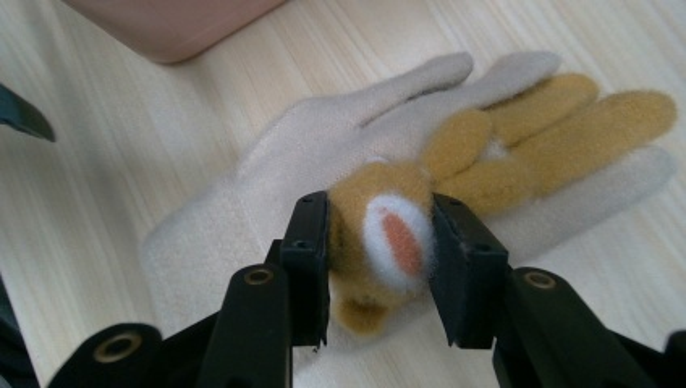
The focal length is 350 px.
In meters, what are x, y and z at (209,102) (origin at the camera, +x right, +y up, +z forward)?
(-0.071, 0.049, 0.188)

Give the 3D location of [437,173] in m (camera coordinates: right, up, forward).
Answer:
(0.025, 0.005, 0.092)

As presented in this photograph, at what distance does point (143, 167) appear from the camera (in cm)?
18.5

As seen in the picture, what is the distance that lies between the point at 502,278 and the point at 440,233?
0.053 feet

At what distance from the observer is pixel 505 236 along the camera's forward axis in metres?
0.099

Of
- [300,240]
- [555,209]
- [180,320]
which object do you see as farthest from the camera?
[180,320]

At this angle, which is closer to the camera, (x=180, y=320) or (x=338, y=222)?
(x=338, y=222)

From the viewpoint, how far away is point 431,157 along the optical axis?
9.3 cm

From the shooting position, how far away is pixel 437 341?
158 mm

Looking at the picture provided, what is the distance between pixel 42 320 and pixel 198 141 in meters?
0.119

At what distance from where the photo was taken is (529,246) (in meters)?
0.101

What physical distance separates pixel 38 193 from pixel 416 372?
216 mm

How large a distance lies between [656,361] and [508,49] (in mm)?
163

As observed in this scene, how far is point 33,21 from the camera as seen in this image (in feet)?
0.679

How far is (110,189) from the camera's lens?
185 millimetres

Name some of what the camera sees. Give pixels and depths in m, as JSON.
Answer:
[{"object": "cream fuzzy glove", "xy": [300, 152], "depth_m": 0.111}, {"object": "mustard-yellow fuzzy glove", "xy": [534, 122], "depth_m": 0.101}]

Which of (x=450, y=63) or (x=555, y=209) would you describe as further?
(x=450, y=63)

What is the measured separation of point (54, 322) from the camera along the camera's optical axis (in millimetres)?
176
